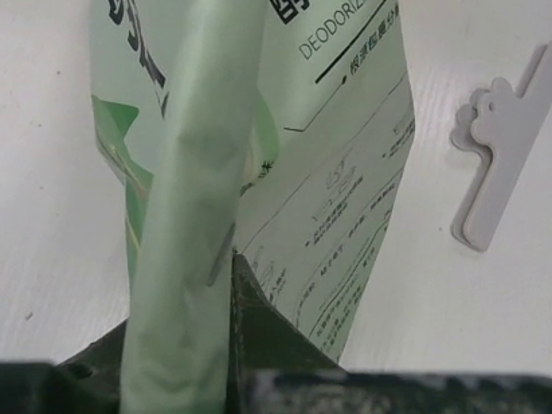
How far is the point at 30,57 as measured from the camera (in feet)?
1.12

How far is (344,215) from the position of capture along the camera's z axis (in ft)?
0.66

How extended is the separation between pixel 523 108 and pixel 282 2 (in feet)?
0.89

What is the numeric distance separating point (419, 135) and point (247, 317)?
279mm

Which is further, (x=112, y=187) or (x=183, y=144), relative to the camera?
(x=112, y=187)

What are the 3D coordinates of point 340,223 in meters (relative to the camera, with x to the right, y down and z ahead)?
(0.022, 0.006, 0.200)

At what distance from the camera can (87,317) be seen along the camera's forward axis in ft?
0.98

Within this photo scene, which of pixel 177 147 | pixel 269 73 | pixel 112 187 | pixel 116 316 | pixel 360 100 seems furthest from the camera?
pixel 112 187

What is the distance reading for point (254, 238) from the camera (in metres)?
0.15

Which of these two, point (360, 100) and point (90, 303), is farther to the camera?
point (90, 303)

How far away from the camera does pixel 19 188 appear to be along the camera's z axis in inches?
12.46

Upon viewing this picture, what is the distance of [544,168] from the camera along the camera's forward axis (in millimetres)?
356

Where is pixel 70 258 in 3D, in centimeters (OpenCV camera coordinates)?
(-11.1, 2.8, 30.8)

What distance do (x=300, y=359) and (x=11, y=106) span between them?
0.31m

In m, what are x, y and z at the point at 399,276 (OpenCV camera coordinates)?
(0.068, 0.038, 0.326)

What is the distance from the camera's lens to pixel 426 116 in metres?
0.36

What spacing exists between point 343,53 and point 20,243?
0.751ft

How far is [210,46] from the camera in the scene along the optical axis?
0.257 ft

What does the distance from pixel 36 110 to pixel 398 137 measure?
222mm

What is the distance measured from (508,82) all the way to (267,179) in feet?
0.86

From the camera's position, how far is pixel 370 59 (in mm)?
164

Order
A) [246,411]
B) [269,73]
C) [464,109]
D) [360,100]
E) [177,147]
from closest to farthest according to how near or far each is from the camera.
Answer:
[246,411] → [177,147] → [269,73] → [360,100] → [464,109]

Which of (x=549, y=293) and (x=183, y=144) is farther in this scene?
(x=549, y=293)
